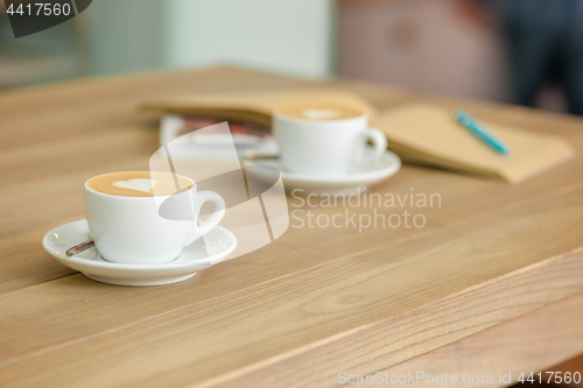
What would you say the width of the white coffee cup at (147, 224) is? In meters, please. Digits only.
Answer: 0.101
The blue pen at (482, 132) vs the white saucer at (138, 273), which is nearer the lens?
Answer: white saucer
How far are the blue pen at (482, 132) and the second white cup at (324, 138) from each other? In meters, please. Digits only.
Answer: 0.252
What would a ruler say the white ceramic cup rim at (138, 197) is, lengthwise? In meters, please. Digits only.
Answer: 0.083
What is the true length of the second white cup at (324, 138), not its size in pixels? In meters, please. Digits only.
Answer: 0.111
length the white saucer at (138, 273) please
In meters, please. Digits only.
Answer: 0.140
